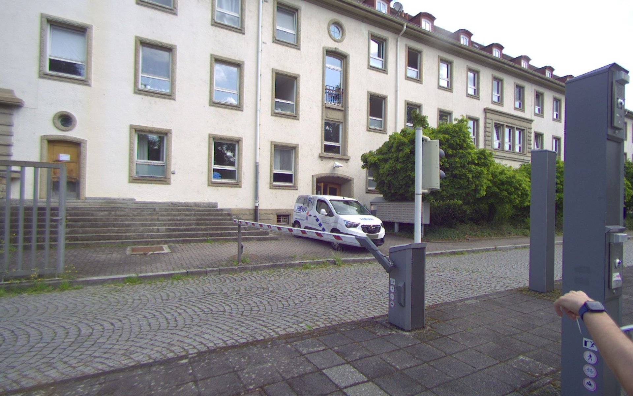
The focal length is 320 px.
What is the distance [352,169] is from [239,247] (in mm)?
9912

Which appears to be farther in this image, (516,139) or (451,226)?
(516,139)

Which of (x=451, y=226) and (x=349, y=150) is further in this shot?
(x=349, y=150)

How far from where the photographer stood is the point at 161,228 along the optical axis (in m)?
11.0

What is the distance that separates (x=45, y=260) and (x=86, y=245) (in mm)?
1720

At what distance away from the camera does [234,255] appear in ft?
28.4

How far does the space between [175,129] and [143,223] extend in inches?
185

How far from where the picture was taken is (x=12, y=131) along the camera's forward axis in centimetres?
1134

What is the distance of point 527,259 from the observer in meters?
5.29

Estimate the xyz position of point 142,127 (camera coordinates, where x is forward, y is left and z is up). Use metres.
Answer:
(13.38, 7.28, 2.88)

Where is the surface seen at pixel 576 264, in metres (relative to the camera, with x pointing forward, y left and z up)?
(8.75, -6.94, -1.65)

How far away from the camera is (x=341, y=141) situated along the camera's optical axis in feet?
60.0

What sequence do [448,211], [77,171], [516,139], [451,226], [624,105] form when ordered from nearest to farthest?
[624,105]
[77,171]
[451,226]
[448,211]
[516,139]

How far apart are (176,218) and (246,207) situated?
162 inches

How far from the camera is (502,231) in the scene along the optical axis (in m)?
16.8

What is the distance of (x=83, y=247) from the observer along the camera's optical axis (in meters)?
9.21

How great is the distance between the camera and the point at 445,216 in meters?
20.6

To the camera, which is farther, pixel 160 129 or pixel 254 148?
pixel 254 148

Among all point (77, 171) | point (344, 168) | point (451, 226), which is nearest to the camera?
point (77, 171)

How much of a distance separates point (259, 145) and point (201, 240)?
620 centimetres

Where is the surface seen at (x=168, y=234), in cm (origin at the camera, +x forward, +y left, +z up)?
(1085, 502, -111)

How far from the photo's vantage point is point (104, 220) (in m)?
10.4

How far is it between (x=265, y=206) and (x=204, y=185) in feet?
9.87
